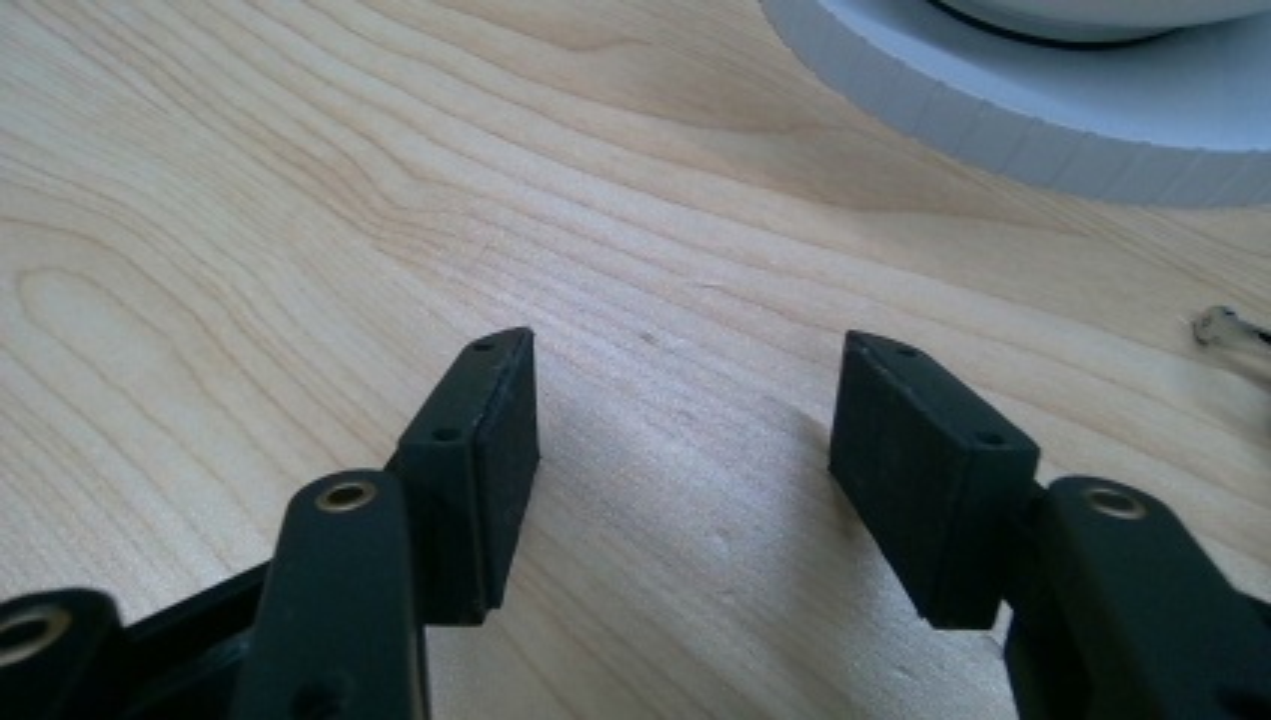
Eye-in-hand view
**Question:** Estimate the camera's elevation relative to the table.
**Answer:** 102 mm

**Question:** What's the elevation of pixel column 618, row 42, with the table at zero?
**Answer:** 0 mm

